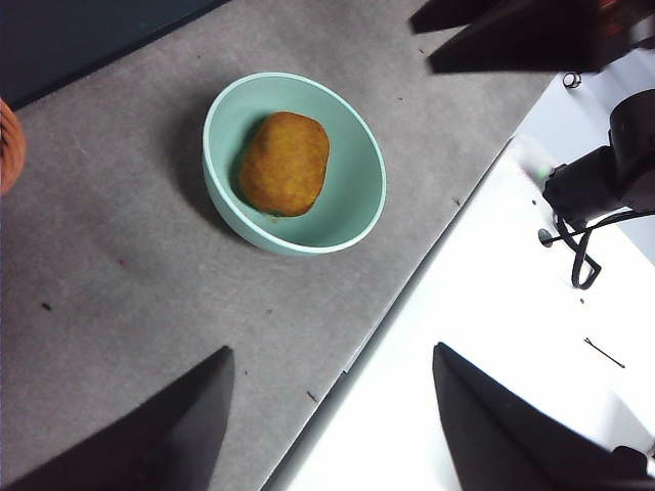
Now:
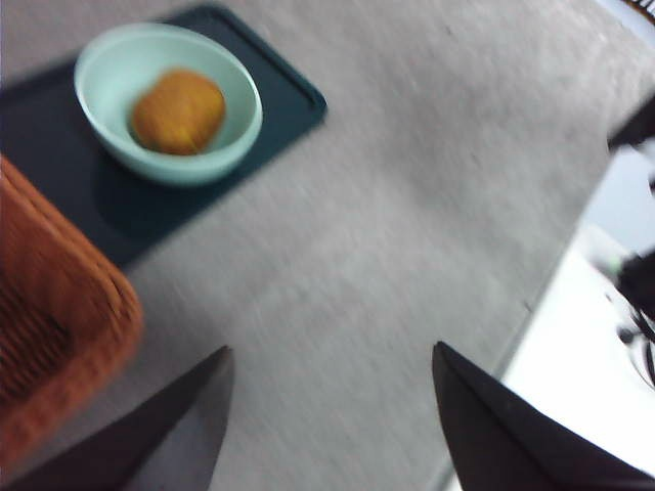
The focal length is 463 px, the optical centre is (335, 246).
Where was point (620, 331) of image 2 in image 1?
[540, 232]
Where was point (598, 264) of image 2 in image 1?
[528, 169]
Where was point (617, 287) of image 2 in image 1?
[543, 193]
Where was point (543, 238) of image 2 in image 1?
[480, 140]
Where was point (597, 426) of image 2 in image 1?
[511, 316]
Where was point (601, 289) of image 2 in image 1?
[528, 194]
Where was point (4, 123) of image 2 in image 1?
out of view
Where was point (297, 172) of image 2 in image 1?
[226, 32]
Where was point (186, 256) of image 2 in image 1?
[90, 107]
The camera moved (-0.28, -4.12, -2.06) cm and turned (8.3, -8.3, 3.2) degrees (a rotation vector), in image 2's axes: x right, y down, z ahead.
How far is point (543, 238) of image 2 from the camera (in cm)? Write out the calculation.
Same point in image 1: (480, 140)
Lens distortion: small
With the camera's turn undone = (480, 140) rotated by (-8.3, 8.3, -3.2) degrees = (549, 195)
Parallax in y = 195 - 238 = -43 px
Pixels from centre = 195 - 246 = -51 px
Depth = (focal length × move down - pixels from centre × move ahead) / parallax = (463 × (-4.12) - (-51) × (-2.06)) / (-43) = (-1907.56 - 105.06) / (-43) = -2012.62 / (-43) = 46.8 cm
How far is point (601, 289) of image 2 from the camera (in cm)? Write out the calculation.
Same point in image 1: (528, 194)
Lens distortion: small
With the camera's turn undone = (528, 194) rotated by (-8.3, 8.3, -3.2) degrees = (609, 247)
Parallax in y = 247 - 289 = -42 px
Pixels from centre = 247 - 246 = 1 px
Depth = (focal length × move down - pixels from centre × move ahead) / parallax = (463 × (-4.12) - 1 × (-2.06)) / (-42) = (-1907.56 - (-2.06)) / (-42) = -1905.5 / (-42) = 45.4 cm
